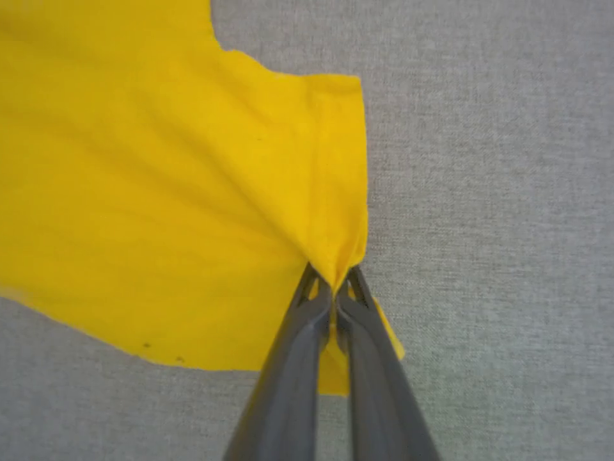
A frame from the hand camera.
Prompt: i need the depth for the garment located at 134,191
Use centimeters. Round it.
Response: About 13 cm from the camera.

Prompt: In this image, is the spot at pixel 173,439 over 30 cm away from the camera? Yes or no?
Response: no

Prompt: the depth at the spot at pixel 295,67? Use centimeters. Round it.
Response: About 13 cm from the camera.

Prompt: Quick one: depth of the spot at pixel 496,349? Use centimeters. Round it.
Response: Somewhere near 11 cm.

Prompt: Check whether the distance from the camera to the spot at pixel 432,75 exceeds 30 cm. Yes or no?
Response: no

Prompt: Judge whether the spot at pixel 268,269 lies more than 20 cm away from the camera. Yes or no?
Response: no

